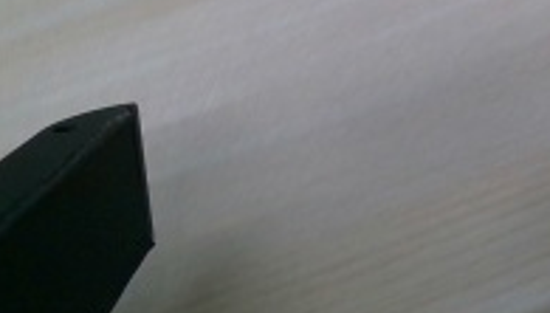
the point at (255, 102) distance to camera ... 13.3 cm
depth reading for the point at (387, 29) ... 13.3 cm
depth of the point at (97, 71) ... 14.1 cm
direct distance the point at (379, 139)–the point at (255, 102) ... 2.8 cm
